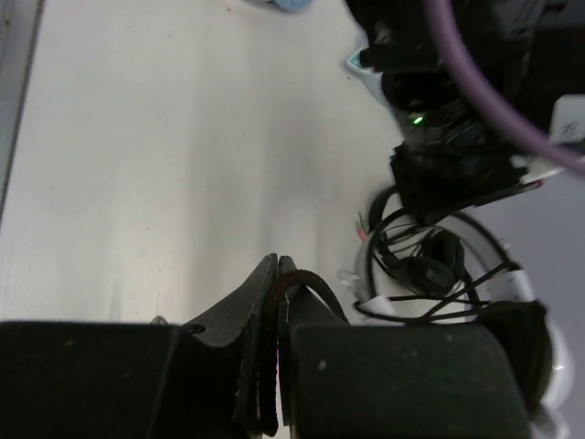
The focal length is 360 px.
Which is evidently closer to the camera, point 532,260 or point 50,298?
point 50,298

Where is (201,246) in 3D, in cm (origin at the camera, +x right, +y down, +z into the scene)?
(-11.2, 2.6, 43.9)

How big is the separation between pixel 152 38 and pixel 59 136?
171 millimetres

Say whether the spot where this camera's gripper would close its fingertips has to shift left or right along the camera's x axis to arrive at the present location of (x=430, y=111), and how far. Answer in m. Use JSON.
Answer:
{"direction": "right", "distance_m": 0.080}

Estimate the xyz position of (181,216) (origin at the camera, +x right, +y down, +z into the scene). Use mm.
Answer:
(-135, -10, 432)

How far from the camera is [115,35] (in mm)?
426

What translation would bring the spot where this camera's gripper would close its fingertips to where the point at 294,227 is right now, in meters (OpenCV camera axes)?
(0.009, -0.013, 0.358)

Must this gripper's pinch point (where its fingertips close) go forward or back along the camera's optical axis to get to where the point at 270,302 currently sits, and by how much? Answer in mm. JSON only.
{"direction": "back", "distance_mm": 54}

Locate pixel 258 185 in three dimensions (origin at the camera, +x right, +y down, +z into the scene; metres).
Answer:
(-0.047, -0.054, 0.490)

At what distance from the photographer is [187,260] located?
428mm

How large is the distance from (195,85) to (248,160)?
118 mm

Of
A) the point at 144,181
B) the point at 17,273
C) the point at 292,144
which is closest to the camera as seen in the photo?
the point at 17,273

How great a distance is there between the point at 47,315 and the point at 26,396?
15.66 inches

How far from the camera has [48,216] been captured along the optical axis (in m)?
0.365

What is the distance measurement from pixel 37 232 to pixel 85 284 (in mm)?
70

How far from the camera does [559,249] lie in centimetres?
54.2

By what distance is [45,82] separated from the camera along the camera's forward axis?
0.381m

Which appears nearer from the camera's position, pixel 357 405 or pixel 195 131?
pixel 357 405

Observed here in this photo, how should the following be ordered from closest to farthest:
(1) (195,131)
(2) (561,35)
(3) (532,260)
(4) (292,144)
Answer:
(2) (561,35) → (1) (195,131) → (4) (292,144) → (3) (532,260)

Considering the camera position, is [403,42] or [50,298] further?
[50,298]

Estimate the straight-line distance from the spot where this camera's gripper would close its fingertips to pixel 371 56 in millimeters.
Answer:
109

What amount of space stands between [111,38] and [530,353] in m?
0.538

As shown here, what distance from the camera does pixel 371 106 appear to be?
620mm

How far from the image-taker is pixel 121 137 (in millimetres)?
412

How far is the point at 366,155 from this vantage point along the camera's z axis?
598 mm

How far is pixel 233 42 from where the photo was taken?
50.4 cm

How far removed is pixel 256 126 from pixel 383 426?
50.0 cm
